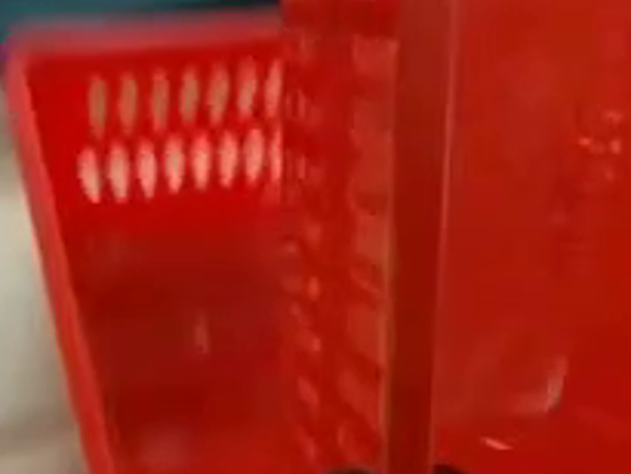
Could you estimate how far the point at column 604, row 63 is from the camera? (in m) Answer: approx. 0.199 m
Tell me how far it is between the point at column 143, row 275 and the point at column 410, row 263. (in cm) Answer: approx. 18.6 cm
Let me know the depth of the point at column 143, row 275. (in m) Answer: approx. 0.269 m
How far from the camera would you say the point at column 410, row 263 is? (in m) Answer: approx. 0.091 m
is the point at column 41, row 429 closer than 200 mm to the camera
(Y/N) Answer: N
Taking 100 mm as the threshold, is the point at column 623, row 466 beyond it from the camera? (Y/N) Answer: Y
